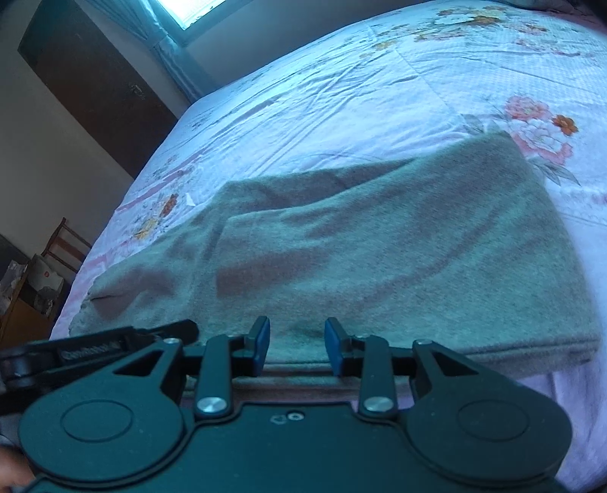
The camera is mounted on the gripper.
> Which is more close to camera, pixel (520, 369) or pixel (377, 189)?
pixel (520, 369)
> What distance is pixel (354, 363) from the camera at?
9.1 cm
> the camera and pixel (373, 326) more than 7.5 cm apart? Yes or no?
yes
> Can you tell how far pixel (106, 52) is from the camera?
128.7 cm
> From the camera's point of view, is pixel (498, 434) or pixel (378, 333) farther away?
pixel (378, 333)
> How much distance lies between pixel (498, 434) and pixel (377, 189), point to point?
19.2 cm
